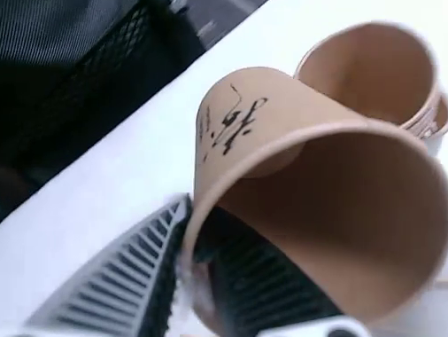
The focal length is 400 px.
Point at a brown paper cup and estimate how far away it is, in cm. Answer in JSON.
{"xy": [375, 68], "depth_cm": 25.5}
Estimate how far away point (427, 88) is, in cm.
22.0
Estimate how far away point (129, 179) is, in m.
0.483
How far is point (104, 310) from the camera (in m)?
0.085
